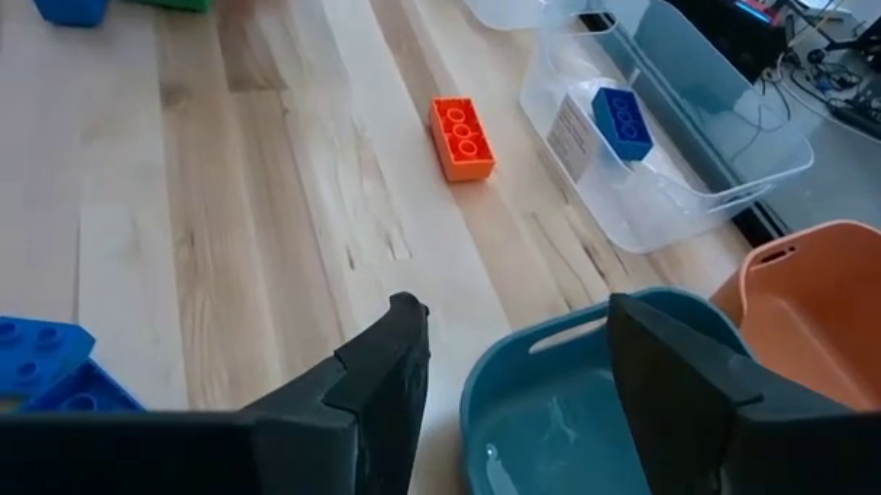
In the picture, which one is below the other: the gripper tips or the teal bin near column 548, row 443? The teal bin near column 548, row 443 appears below the gripper tips in the picture.
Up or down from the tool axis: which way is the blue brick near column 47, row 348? Move down.
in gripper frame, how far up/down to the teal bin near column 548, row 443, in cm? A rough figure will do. It's 14 cm down in the gripper's frame.
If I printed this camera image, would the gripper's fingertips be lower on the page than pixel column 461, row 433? No.
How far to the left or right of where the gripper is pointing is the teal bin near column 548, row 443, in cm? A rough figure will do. About 3 cm to the right, I think.
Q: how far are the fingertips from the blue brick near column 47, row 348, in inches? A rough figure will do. 9 in away.
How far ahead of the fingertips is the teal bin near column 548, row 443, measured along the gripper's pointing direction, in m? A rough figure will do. Looks like 0.10 m.
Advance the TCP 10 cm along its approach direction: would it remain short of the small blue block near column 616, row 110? yes
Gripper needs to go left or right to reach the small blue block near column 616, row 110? Right, I think.
